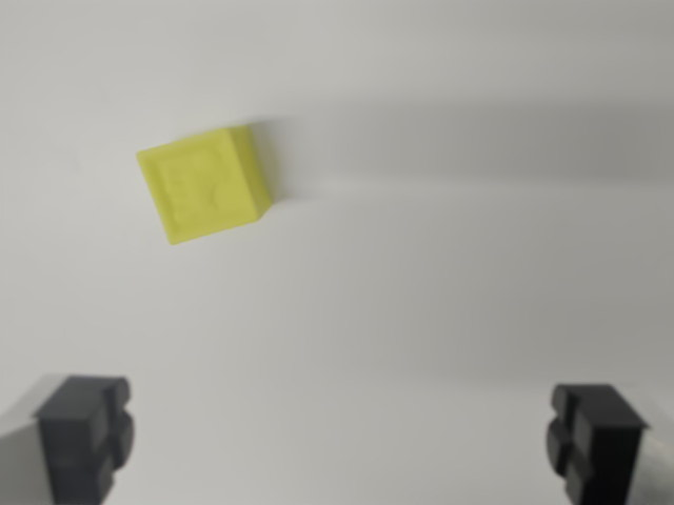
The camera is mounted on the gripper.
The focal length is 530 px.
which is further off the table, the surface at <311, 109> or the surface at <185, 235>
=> The surface at <185, 235>
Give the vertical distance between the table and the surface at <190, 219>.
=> 0.051 meters
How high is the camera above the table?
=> 0.347 meters
